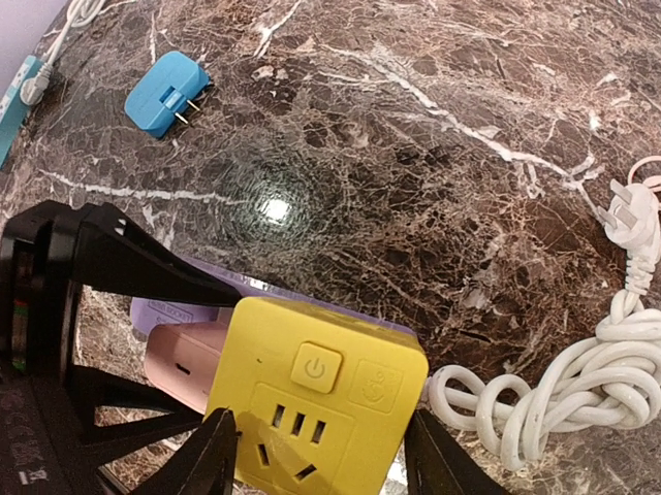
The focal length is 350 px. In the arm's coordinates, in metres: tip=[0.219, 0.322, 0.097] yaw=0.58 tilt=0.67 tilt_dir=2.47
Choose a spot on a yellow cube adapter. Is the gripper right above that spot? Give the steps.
Yellow cube adapter: at (320, 386)
Spot straight below the gripper: (321, 428)
Offset right in the picture ≈ 0.002 m
Offset up in the picture ≈ 0.013 m
Picture right, in the arm's axes = (cos(yaw), sin(yaw)) = (cos(0.58), sin(0.58)) = (0.836, 0.548)
Picture up, in the arm's axes = (-sin(yaw), cos(yaw)) = (-0.548, 0.836)
Move = offset right × picture right + offset up × picture up = 0.002 × (0.836, 0.548) + 0.013 × (-0.548, 0.836) = (-0.005, 0.012) m
New position = tip + move = (0.219, 0.322) + (-0.005, 0.012) = (0.214, 0.334) m
Distance to move = √((-0.005)² + 0.012²) = 0.013 m
Lined up (within 0.02 m)? 0.013 < 0.02, so yes
